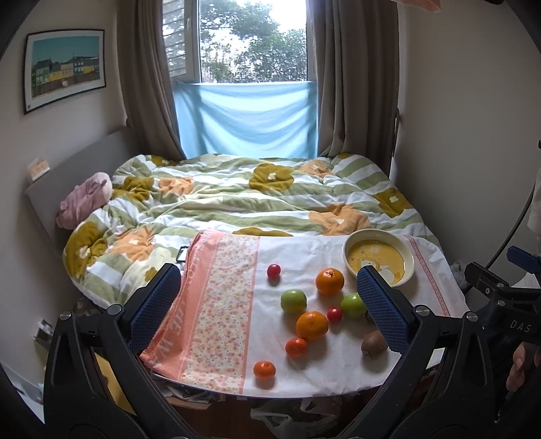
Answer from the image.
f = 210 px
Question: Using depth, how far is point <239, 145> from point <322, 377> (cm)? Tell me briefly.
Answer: That's roughly 163.5 cm.

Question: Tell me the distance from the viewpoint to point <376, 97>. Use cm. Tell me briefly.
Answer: Estimated at 119.0 cm.

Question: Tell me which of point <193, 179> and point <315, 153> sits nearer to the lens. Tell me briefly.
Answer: Point <193, 179>.

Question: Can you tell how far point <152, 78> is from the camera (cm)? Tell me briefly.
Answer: That's 115.4 cm.

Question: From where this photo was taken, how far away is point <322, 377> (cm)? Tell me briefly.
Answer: Looks like 25.7 cm.

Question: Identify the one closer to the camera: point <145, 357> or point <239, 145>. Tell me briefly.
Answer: Point <145, 357> sits closer.

